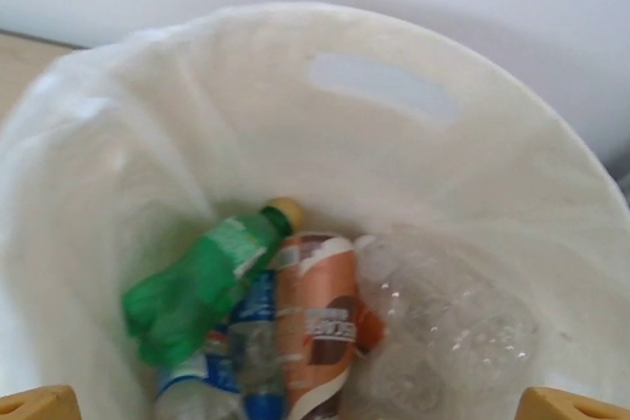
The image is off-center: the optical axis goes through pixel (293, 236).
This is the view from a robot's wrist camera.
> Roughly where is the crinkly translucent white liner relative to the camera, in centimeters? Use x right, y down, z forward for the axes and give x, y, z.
(-9.8, -1.8, 19.4)
